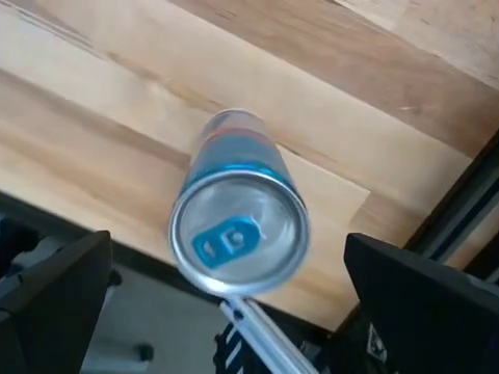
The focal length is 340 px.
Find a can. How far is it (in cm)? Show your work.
Position in the image: (238, 226)
Edge pixels: (168, 237), (291, 178)
Apparent size = sqrt((291 - 168)**2 + (237 - 178)**2) = 136 px
Real size ~ 4.9 cm
Distance = focal length * real size / apparent size = 340 * 4.9 / 136 = 12.3 cm
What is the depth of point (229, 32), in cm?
21.9
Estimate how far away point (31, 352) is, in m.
0.064
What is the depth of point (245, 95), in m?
0.233
